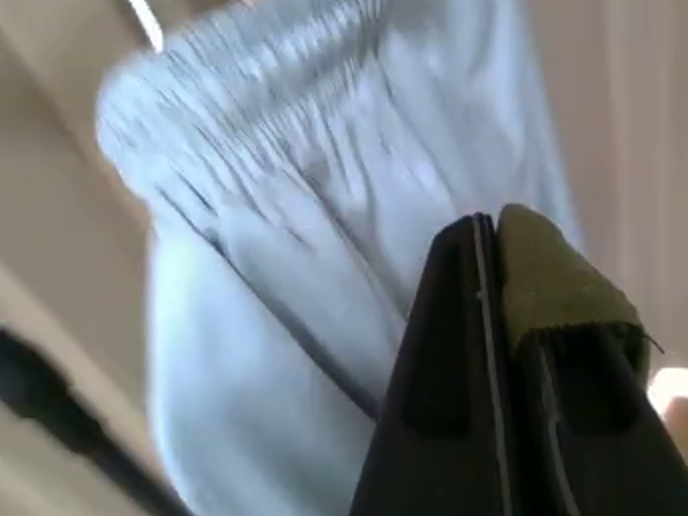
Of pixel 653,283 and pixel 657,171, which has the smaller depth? pixel 657,171
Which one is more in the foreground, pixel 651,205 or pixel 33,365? pixel 33,365
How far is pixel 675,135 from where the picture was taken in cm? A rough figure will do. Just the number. 60
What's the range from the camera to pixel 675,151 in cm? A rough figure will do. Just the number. 61
